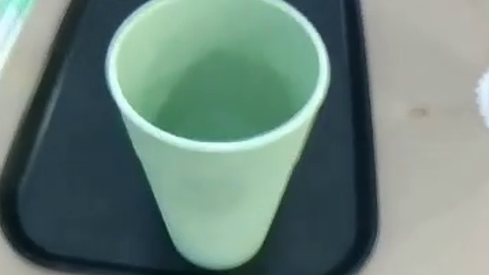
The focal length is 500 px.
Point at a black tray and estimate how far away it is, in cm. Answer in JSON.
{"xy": [75, 207], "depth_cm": 32.8}
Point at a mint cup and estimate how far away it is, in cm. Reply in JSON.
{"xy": [217, 67], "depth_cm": 24.3}
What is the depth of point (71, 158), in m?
0.35
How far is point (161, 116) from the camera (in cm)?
25.9
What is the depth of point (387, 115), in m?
0.37
